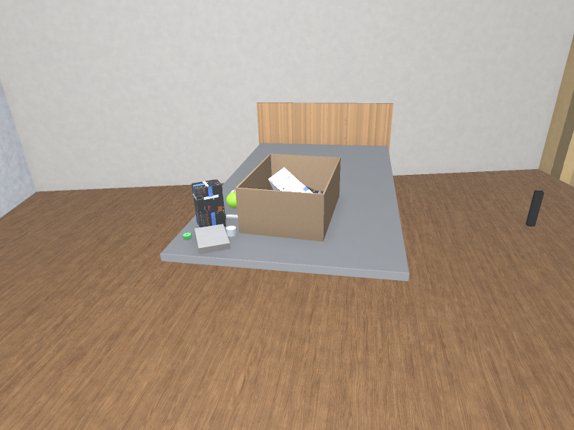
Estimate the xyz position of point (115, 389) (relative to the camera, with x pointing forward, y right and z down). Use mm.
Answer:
(1814, -793, 807)

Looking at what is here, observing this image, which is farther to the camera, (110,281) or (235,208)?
(110,281)

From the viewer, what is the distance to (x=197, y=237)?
131.5 centimetres

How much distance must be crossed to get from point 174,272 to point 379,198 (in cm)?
162.4

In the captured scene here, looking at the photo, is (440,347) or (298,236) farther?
(440,347)

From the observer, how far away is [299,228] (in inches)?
51.86

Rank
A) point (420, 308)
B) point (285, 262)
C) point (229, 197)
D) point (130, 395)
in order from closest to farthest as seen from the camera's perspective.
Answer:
1. point (285, 262)
2. point (229, 197)
3. point (130, 395)
4. point (420, 308)

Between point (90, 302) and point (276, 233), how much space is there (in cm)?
163.9

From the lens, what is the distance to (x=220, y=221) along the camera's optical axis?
1418 millimetres

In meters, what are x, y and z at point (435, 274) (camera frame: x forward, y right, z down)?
(2.582, 0.974, 0.389)

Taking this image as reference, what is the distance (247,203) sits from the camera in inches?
52.20

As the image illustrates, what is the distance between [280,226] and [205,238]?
0.25 metres

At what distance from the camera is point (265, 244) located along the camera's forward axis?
131.0 cm

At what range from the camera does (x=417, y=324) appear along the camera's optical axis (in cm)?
215.5

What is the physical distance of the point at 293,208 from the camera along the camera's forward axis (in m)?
1.29

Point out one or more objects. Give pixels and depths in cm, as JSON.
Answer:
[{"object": "box", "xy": [209, 203], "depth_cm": 137.1}]

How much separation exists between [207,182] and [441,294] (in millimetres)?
1689

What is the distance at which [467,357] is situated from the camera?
1.93m
